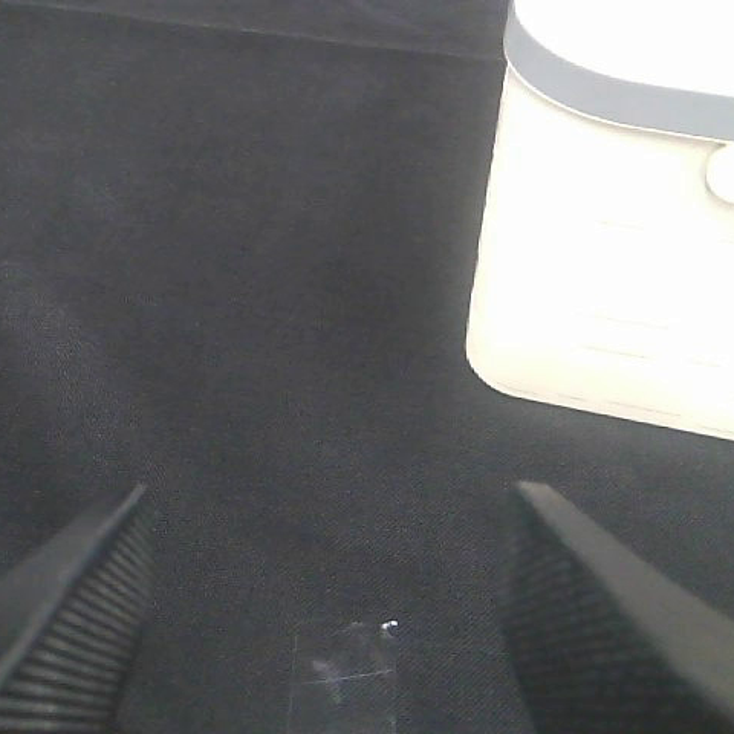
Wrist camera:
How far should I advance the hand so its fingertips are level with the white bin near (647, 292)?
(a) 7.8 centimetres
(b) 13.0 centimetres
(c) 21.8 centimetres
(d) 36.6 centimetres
c
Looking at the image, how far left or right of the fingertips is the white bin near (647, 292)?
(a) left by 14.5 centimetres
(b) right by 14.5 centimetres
b
